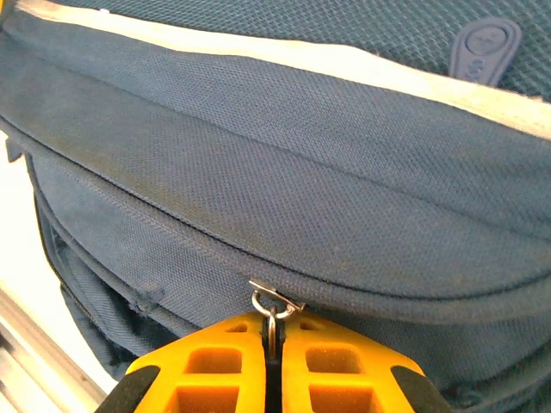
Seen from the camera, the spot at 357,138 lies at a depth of 92 millimeters.
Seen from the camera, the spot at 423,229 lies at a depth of 85 millimeters.
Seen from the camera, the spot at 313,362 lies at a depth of 71 millimeters.
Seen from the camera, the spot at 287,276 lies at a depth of 90 millimeters.
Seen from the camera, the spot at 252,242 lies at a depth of 94 millimeters.
